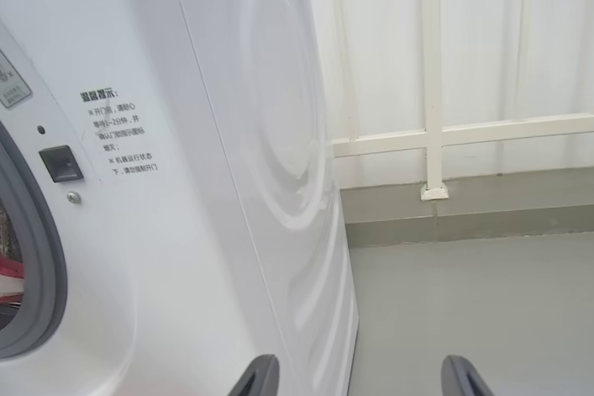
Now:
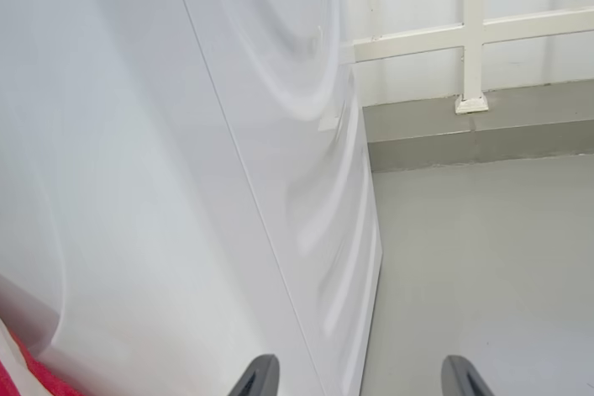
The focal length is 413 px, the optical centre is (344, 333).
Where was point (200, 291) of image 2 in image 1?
[229, 358]
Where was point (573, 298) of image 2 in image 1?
[518, 358]
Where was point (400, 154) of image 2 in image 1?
[373, 233]
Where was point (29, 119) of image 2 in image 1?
[133, 252]
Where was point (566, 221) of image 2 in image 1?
[514, 292]
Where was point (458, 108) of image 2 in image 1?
[423, 195]
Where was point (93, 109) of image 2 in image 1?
[178, 250]
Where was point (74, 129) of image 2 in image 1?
[163, 260]
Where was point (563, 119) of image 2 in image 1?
[511, 207]
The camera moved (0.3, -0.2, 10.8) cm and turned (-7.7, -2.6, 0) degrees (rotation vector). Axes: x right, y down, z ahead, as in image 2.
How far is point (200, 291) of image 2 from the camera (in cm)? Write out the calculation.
Same point in image 1: (229, 358)
Lens distortion: small
Without the rotation = (229, 358) rotated by (7.7, 2.6, 0) degrees = (249, 302)
Parallax in x = 249 - 200 = 49 px
Pixels from centre = 249 - 344 = -95 px
Depth = (focal length * move right - pixels from centre * move ahead) / parallax = (413 * 0.3 - (-95) * 10.8) / 49 = (123.9 - (-1026)) / 49 = 1149.9 / 49 = 23.5 cm
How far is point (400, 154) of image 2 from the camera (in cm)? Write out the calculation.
Same point in image 1: (373, 233)
Lens distortion: small
Without the rotation = (373, 233) rotated by (7.7, 2.6, 0) degrees = (394, 171)
Parallax in y = 171 - 154 = 17 px
Pixels from centre = 171 - 333 = -162 px
Depth = (focal length * move down - pixels from centre * move ahead) / parallax = (413 * (-0.2) - (-162) * 10.8) / 17 = (-82.6 - (-1749.6)) / 17 = 1667 / 17 = 98.1 cm
